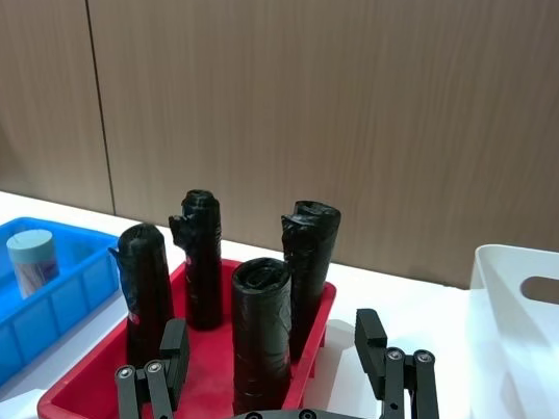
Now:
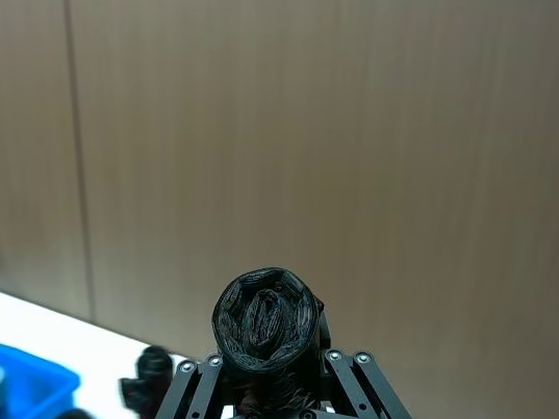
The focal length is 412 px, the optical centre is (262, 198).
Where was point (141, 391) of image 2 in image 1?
[189, 226]
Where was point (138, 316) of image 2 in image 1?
[161, 203]
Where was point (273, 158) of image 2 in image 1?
[294, 28]
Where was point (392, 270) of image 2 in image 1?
[408, 130]
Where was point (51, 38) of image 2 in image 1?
out of view
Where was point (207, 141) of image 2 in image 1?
[228, 16]
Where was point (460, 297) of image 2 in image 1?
[471, 149]
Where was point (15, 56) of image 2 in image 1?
out of view
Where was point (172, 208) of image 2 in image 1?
[193, 89]
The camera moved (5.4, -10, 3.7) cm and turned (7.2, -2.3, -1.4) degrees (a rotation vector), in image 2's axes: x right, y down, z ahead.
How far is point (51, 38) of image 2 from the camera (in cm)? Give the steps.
In image 1: out of view, so can't triangulate
Estimated depth ≈ 60.8 cm
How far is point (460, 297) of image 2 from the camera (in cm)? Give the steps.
In image 1: (471, 149)
Lens distortion: small
With the camera's turn undone = (471, 149) rotated by (-7.2, 2.3, 1.4) degrees = (491, 206)
Disparity in y = 206 − 297 = -91 px
Pixels from centre = 206 − 198 = 8 px
Depth = (focal length × move down − pixels from centre × move ahead) ÷ disparity = (412 × (-10) − 8 × 3.7) ÷ (-91) = (-4120 − 29.6) ÷ (-91) = -4149.6 ÷ (-91) = 45.6 cm
